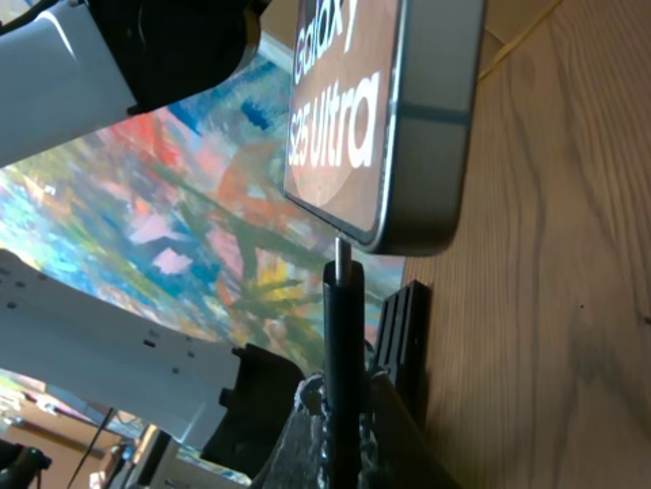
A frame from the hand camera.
Question: What is the depth value of the spot at (38,132)? Roughly is fine.
Answer: Looks like 23 centimetres.

Question: What is the depth value of the spot at (87,366)? Roughly is fine.
Answer: Looks like 29 centimetres.

Question: What is the depth value of the spot at (121,227)? Roughly is fine.
Answer: Looks like 123 centimetres.

Question: What is the depth value of the spot at (497,444)? Roughly is fine.
Answer: Looks like 31 centimetres.

